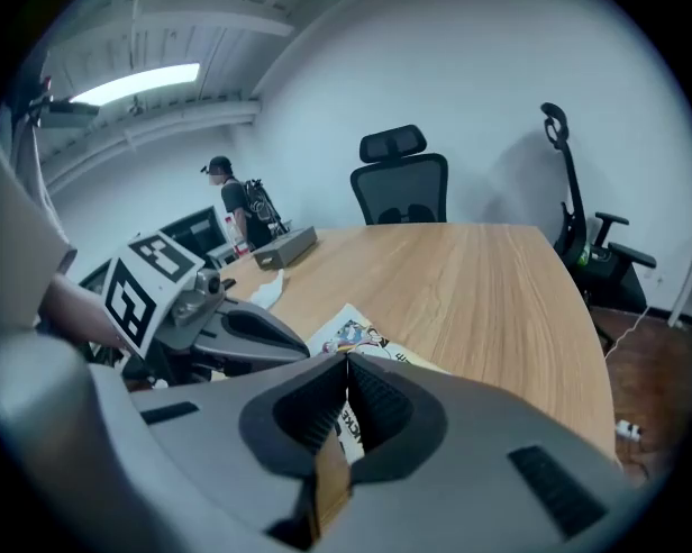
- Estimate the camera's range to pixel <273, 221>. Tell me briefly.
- It's 143.2 cm away.
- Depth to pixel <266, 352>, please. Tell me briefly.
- Depth: 13.8 cm.
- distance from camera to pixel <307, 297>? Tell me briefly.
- Estimated at 33.4 cm.
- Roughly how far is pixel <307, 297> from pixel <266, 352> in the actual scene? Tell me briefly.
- ~19.8 cm
